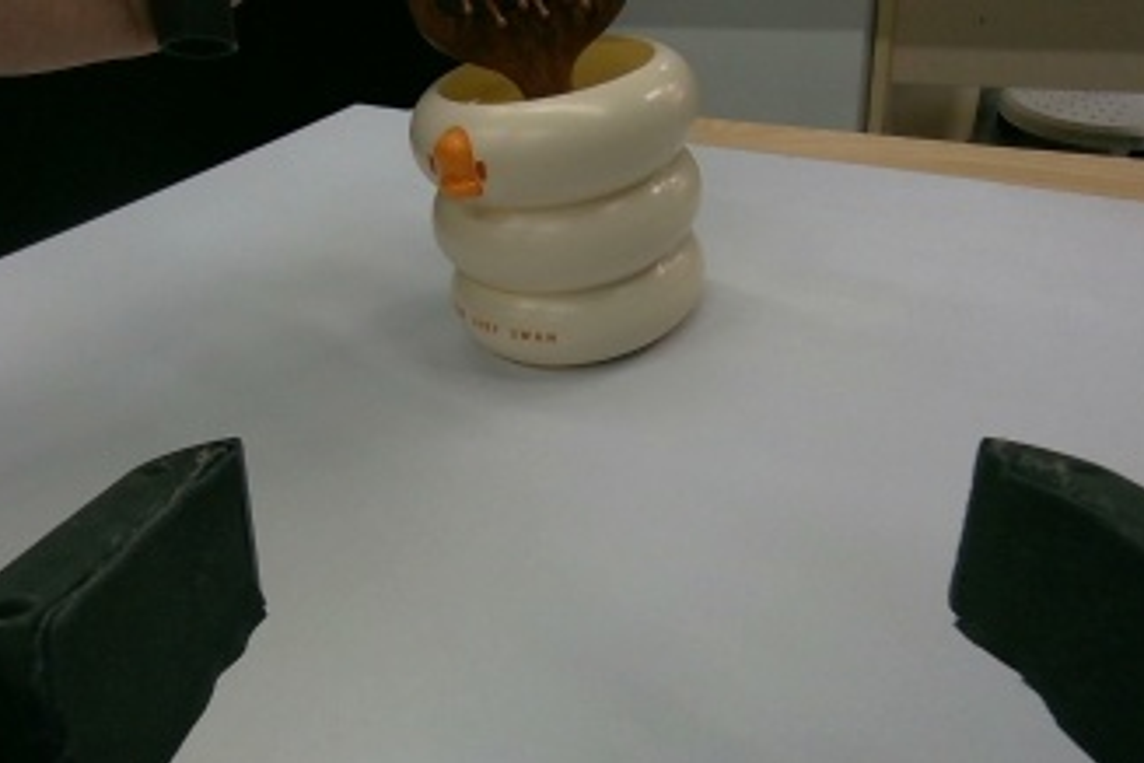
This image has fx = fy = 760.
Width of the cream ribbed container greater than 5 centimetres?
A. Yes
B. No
A. Yes
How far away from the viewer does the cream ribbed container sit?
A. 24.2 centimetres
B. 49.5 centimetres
A. 24.2 centimetres
